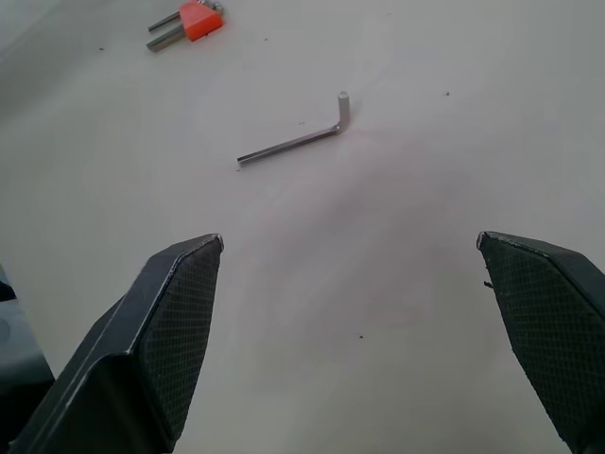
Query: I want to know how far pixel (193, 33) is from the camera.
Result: The depth is 29.0 centimeters.
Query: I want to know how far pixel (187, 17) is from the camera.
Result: The depth is 29.5 centimeters.
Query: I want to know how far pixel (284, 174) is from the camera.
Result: The depth is 20.7 centimeters.
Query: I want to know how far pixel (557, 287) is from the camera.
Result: The depth is 7.1 centimeters.
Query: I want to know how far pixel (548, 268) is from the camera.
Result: The depth is 7.3 centimeters.
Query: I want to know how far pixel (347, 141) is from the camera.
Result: The depth is 21.0 centimeters.
